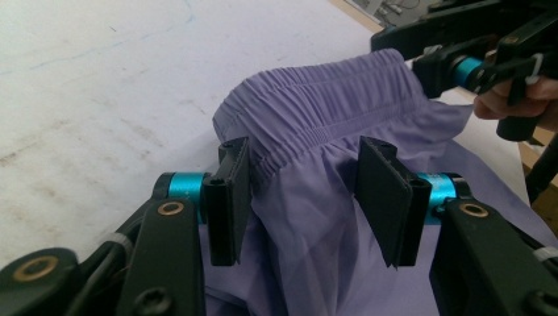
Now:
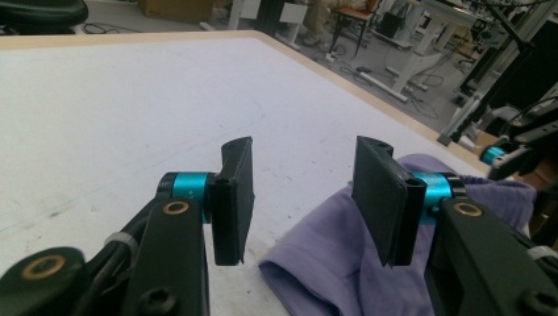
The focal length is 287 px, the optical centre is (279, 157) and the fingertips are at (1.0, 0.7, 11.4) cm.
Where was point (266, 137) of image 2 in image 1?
[193, 50]
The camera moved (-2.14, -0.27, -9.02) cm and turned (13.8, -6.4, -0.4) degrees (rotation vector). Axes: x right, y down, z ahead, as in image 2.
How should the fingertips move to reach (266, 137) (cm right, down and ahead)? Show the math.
In image 1: (193, 50)
Lens distortion: small
Without the rotation = (193, 50) rotated by (-13.8, 6.4, 0.4) degrees = (231, 125)
Disparity in x = 231 - 266 = -35 px
Pixels from centre = 231 - 279 = -48 px
Depth = (focal length * move right - pixels from centre * move ahead) / disparity = (287 * (-2.14) - (-48) * (-9.02)) / (-35) = (-614.18 - 432.96) / (-35) = -1047.14 / (-35) = 29.9 cm
Right of the camera = (x - centre x) * depth / focal length = (266 - 279) * 29.9 / 287 = -1.4 cm
Down from the camera = (y - centre y) * depth / focal length = (137 - 157) * 29.9 / 287 = -2.1 cm
Offset = (right, down, depth) - fingertips = (-1.4, -2.1, 29.9) - (1.0, 0.7, 11.4) = (-2.4, -2.8, 18.5) cm
Between the fingers? no
